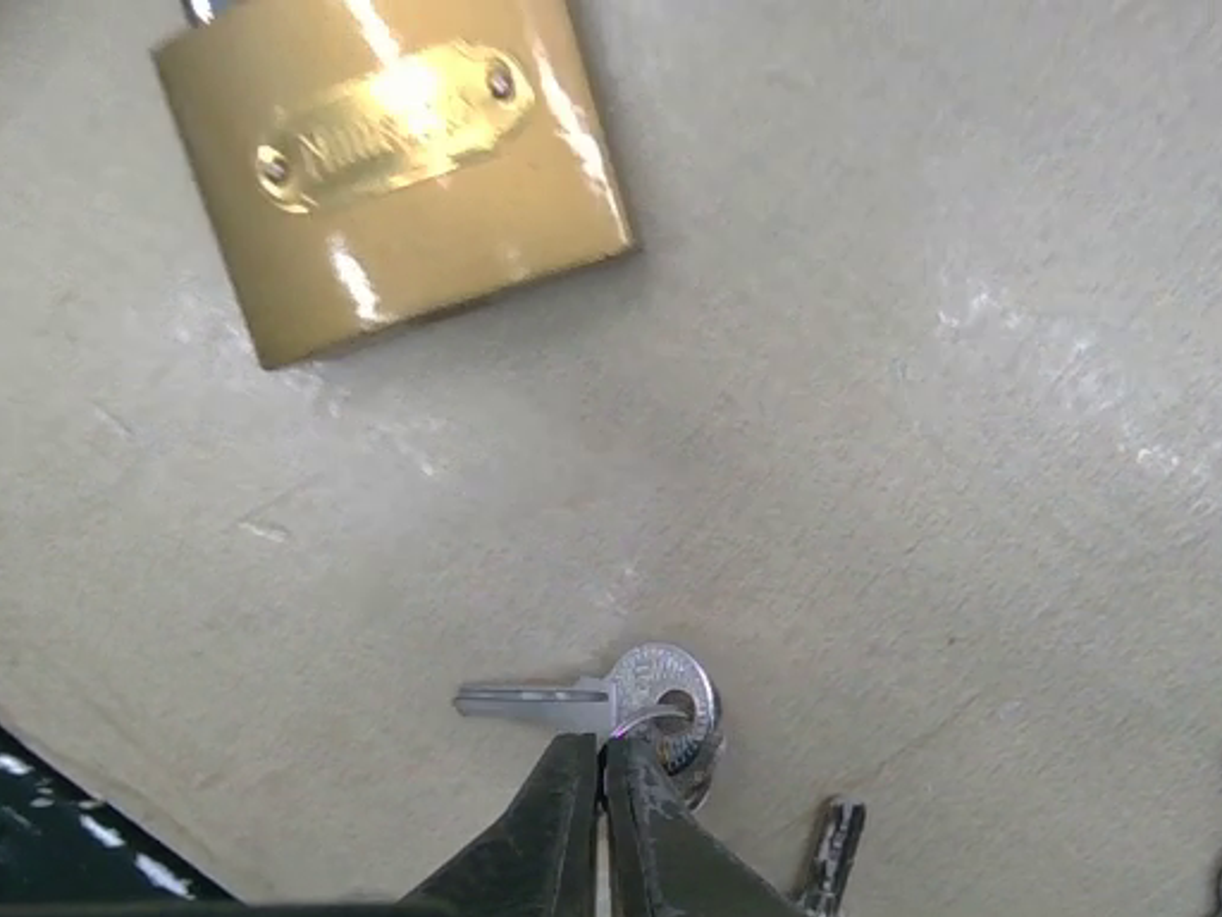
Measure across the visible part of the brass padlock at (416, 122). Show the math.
Actual span ≈ 5.5 cm
Edge pixels: (204, 193), (582, 68)
Apparent span = √((582 − 204)² + (193 − 68)²) = 398 px
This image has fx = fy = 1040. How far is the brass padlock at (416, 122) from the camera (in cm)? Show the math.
Distance from the camera = focal length × actual span ÷ apparent span = 1040 × 5.5 ÷ 398 = 14.4 cm
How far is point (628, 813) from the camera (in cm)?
10.9
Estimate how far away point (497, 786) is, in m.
0.17
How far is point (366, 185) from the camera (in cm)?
13.5
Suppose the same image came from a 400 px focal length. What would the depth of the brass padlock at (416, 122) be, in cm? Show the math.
Distance from the camera = focal length × actual span ÷ apparent span = 400 × 5.5 ÷ 398 = 5.5 cm
